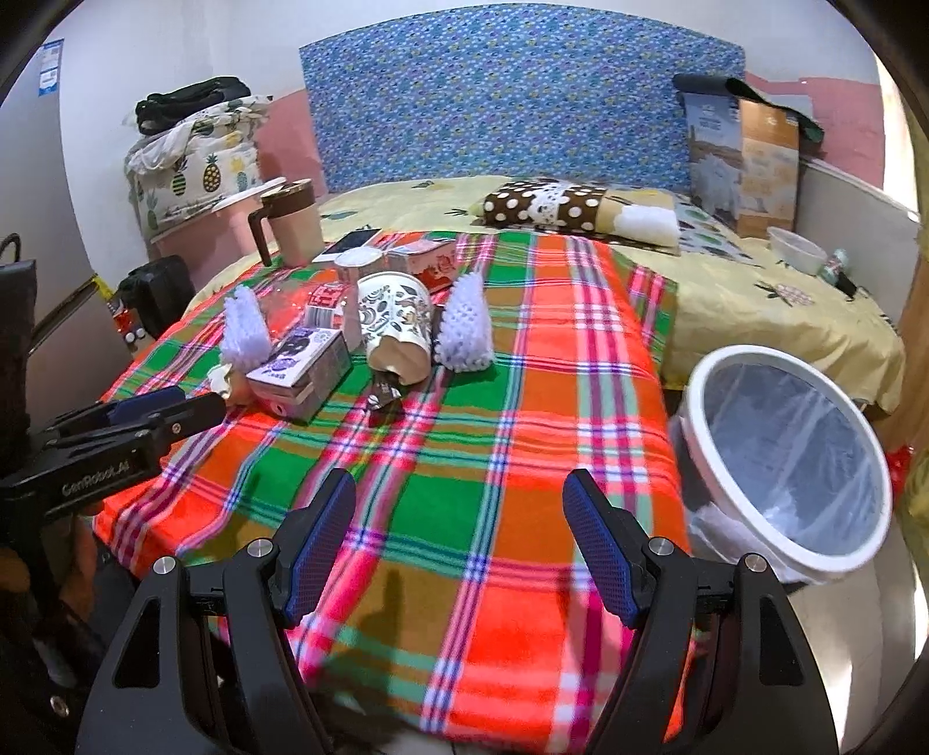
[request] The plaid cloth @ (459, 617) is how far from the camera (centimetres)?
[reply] 13.5
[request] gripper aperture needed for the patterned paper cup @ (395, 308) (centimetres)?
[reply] 4.9
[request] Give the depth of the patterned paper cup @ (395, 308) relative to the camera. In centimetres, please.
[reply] 25.2
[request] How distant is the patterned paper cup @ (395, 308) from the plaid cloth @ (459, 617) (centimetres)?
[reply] 20.2
